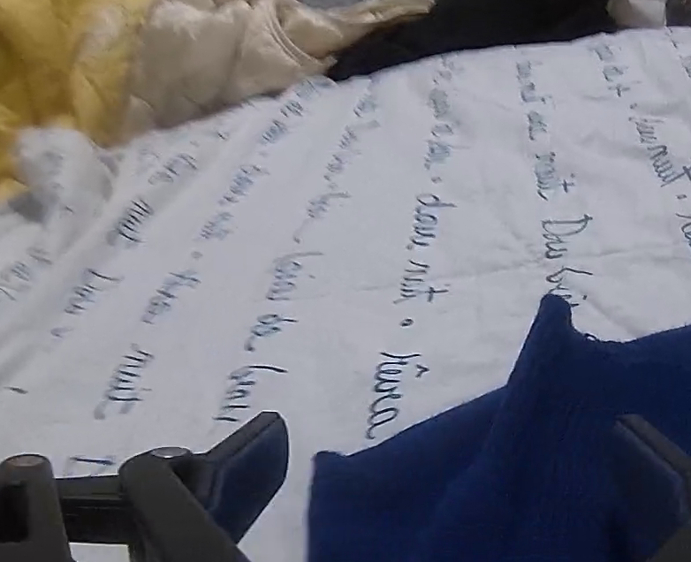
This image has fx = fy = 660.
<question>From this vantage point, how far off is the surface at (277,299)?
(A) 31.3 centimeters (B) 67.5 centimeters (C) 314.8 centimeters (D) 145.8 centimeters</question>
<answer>(A)</answer>
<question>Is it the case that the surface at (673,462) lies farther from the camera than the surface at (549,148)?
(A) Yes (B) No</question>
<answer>(B)</answer>
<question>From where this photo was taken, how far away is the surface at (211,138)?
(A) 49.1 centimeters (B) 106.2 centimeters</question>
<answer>(A)</answer>
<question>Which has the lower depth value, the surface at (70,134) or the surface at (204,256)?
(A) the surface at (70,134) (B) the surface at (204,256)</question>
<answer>(B)</answer>
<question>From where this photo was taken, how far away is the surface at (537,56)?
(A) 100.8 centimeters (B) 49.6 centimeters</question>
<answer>(B)</answer>
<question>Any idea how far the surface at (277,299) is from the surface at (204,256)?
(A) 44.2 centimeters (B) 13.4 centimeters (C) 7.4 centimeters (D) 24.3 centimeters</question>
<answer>(C)</answer>
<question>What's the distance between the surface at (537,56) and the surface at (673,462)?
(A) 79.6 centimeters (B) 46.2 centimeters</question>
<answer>(B)</answer>
